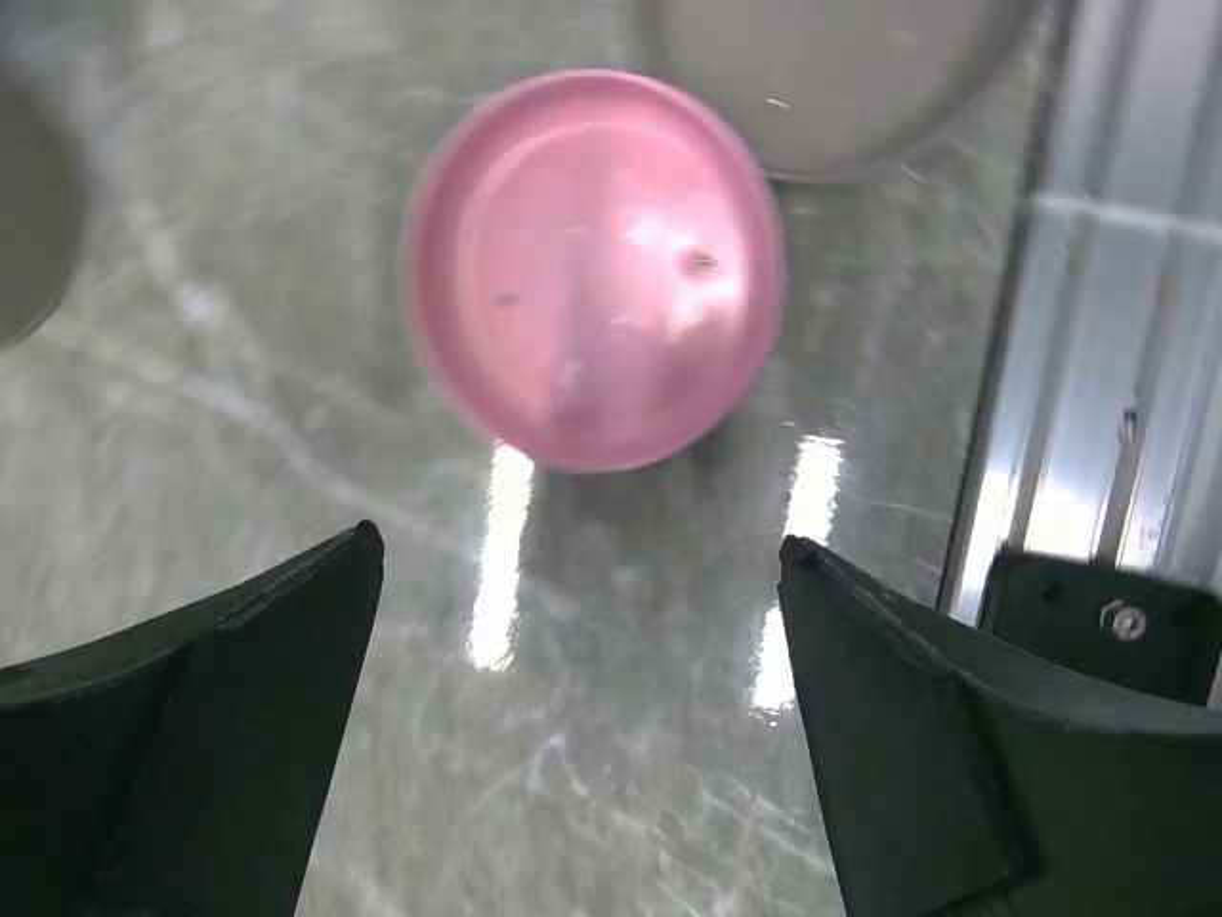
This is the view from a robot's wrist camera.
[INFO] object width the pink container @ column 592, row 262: 0.114 m.
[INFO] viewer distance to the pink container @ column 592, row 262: 0.234 m.
